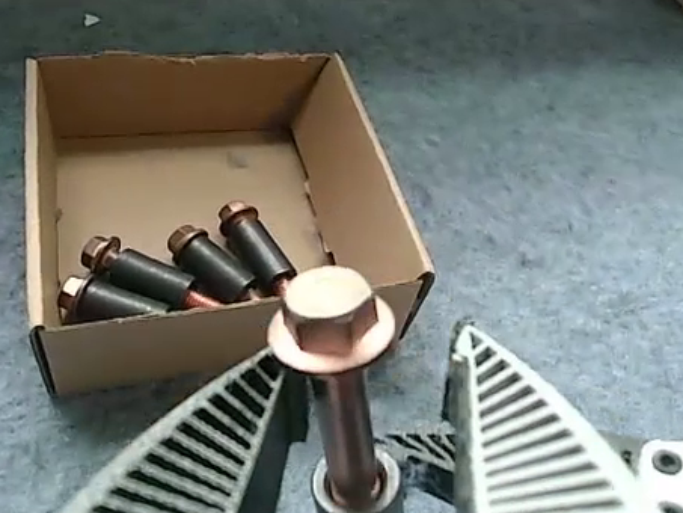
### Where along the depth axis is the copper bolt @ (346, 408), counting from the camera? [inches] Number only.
4.5

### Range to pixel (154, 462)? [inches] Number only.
3.8

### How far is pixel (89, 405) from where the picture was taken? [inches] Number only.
10.7

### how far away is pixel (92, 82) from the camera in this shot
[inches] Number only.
13.1

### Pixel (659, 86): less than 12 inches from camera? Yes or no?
No

